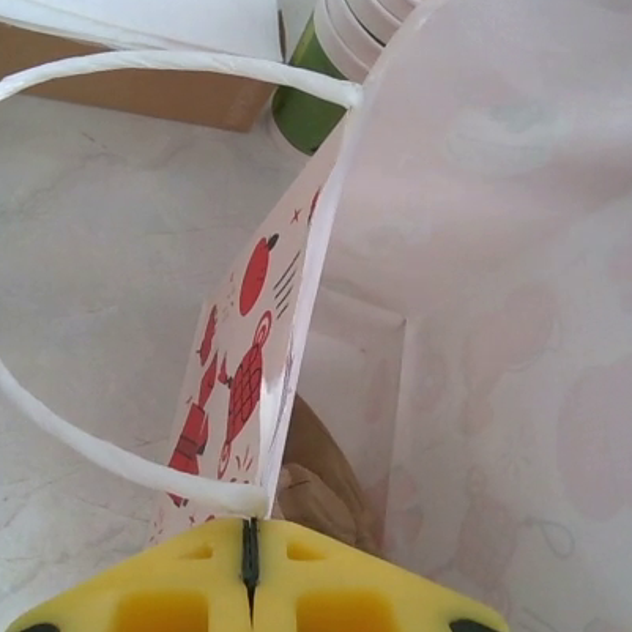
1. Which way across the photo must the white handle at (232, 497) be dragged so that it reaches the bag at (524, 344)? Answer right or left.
right
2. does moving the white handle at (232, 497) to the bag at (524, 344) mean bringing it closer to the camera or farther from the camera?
farther
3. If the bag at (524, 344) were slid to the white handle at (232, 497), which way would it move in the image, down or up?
down
